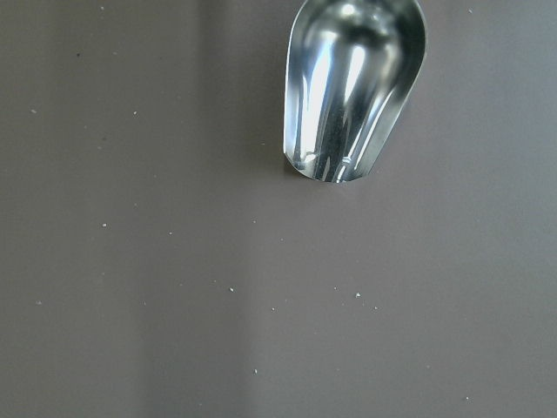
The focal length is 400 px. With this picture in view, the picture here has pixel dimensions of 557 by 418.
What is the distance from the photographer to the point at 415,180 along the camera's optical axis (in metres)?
0.319

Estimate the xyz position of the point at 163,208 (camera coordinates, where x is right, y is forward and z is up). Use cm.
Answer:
(-9.4, 32.7, -0.1)

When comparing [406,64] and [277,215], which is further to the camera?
[277,215]

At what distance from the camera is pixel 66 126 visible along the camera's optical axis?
330 mm

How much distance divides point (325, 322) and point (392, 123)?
0.162 metres

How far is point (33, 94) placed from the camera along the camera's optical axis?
33.1 centimetres

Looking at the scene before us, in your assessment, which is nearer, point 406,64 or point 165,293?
point 406,64

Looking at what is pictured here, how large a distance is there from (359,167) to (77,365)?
0.911 feet

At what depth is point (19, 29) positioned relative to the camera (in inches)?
13.04

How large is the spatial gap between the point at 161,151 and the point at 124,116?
1.65 inches

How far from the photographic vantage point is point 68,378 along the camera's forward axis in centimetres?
33.0

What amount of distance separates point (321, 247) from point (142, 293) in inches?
5.92

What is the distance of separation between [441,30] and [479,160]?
107 millimetres

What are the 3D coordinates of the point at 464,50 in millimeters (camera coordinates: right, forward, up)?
(145, 316, 124)

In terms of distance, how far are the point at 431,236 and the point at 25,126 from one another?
0.342 m

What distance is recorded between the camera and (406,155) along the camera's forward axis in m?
0.319

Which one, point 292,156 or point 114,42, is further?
point 114,42

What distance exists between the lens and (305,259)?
322 mm

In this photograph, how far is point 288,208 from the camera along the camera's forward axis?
323 millimetres

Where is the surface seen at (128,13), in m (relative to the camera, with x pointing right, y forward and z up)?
(-0.123, 0.328, 0.158)

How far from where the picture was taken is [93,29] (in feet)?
1.079
